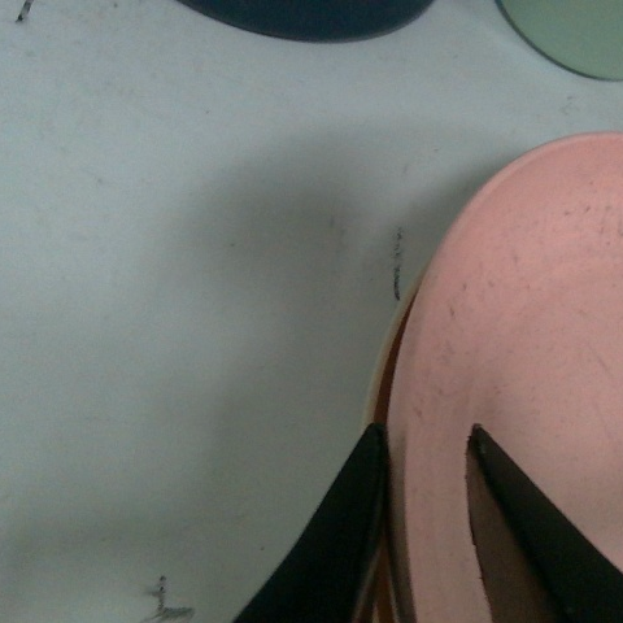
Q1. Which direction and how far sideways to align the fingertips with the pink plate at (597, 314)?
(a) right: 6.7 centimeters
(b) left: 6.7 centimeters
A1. (a)

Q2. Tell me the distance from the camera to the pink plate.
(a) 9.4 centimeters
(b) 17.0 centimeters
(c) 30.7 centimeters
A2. (b)

